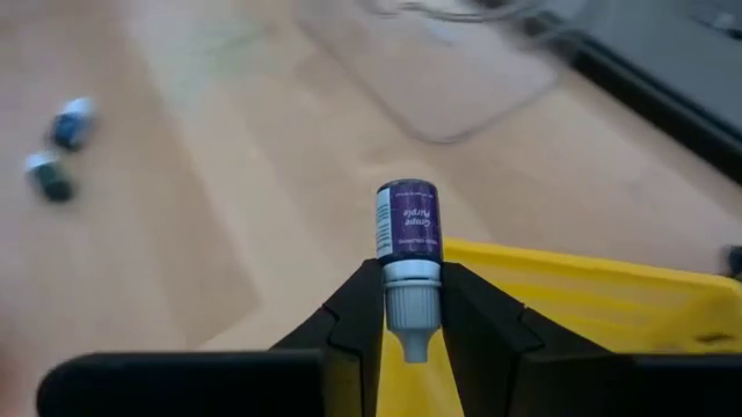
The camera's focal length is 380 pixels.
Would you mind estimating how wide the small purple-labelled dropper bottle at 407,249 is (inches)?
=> 0.6 inches
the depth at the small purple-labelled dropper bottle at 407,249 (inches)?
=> 3.8 inches
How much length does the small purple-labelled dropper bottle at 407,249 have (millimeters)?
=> 47 millimeters
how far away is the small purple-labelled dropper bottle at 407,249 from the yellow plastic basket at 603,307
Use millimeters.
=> 138 millimeters
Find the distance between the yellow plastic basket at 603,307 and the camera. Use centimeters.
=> 18.0 centimeters
